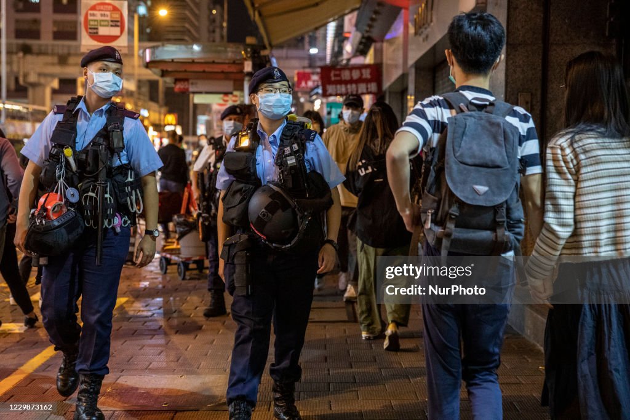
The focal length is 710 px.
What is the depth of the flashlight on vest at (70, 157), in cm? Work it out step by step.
Edges: (66, 146), (74, 171)
True span ≈ 15.4 cm
Span in the image = √((74 - 66)² + (171 - 146)²) = 26 px
Depth = focal length · true span / span in the image = 710 · 15.4 / 26 = 420.5 cm
